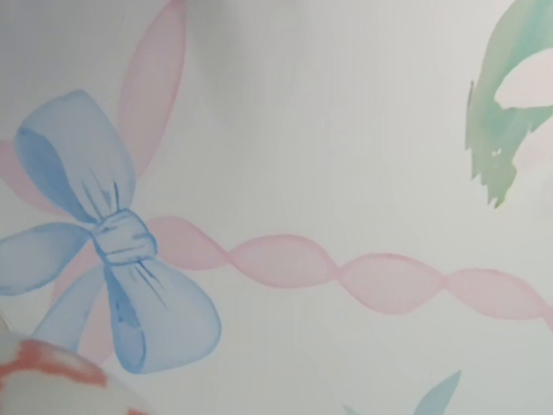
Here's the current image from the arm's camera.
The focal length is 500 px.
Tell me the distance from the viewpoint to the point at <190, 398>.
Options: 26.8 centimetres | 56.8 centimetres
26.8 centimetres

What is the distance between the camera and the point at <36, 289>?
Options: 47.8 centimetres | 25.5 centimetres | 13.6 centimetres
25.5 centimetres

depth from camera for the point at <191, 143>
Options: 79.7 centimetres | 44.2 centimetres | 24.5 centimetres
24.5 centimetres

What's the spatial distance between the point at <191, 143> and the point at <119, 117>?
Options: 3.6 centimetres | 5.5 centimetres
3.6 centimetres

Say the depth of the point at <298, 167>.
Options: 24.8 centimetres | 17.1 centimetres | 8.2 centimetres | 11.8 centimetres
24.8 centimetres

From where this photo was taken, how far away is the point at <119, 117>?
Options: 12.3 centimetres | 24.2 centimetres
24.2 centimetres

